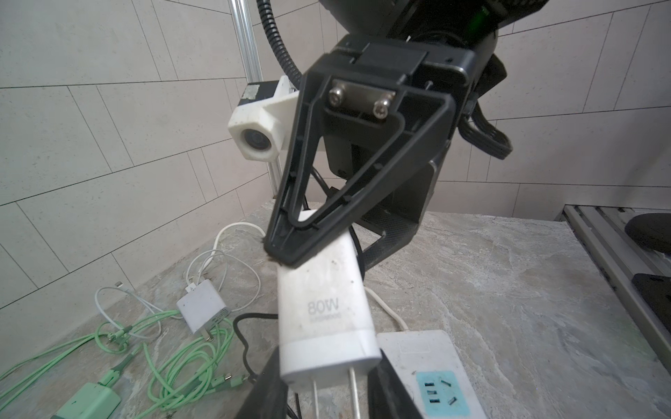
The surface at column 382, row 379 or the surface at column 243, row 352: which one is nearer the camera? Reply in plain English.

The surface at column 382, row 379 is the nearer one.

Which lies at a shorter distance from the camera: the surface at column 283, row 367 or the surface at column 65, row 384? Reply in plain English.

Closer: the surface at column 283, row 367

Would you say the surface at column 259, row 291 lies more than 20 cm from where the camera is? (Y/N)

Y

What's the camera's distance to the surface at column 420, row 286? I need it in centimeters. Reply in plain English.

I'd say 35.3 cm.

Distance between the surface at column 382, row 379 and the surface at column 283, row 367 please
I need it in centimeters. Reply in plain English.

I get 3.1 cm.

Based on this photo, what's the distance between the surface at column 420, row 286 and the surface at column 595, row 114? I need it in centimeters. Reply in plain English.

I get 42.8 cm.

depth from camera for the surface at column 595, row 114
I need it in centimeters. Reply in plain English.

41.1 cm.

